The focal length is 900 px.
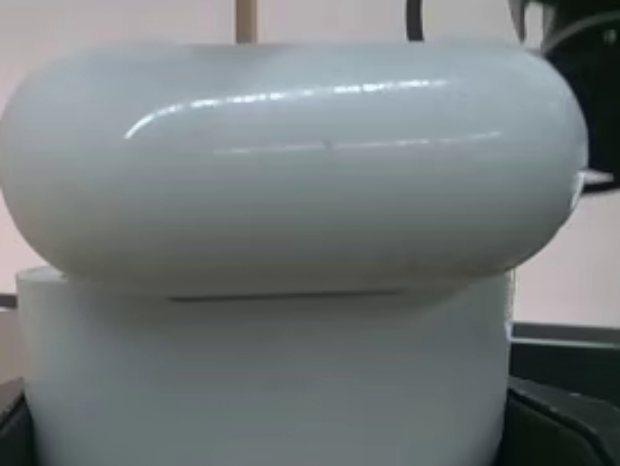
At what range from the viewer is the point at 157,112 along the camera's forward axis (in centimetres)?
7.1

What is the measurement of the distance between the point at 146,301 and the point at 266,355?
0.040 ft

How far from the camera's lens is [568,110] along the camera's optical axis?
79mm

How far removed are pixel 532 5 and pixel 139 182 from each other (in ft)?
0.88

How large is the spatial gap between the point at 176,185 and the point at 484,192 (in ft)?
0.08

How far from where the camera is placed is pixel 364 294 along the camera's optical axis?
84 millimetres

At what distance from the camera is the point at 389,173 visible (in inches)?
2.88

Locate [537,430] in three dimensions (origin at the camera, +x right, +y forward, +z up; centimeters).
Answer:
(2.2, 8.8, -1.9)

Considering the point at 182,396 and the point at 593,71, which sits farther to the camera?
the point at 593,71

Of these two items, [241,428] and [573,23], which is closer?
[241,428]

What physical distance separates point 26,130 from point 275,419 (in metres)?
0.04

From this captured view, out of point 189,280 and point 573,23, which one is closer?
point 189,280

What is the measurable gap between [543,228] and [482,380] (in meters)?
0.02

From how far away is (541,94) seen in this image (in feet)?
0.26

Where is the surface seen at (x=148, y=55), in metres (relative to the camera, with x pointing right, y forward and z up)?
(-0.013, 0.075, 0.014)

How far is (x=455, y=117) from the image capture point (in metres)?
0.07

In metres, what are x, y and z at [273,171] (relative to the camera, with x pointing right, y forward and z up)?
(-0.003, 0.072, 0.005)

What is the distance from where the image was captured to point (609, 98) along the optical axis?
313mm

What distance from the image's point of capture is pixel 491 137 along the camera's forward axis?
0.07 m

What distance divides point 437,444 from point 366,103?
1.35 inches

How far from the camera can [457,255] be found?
0.257 feet
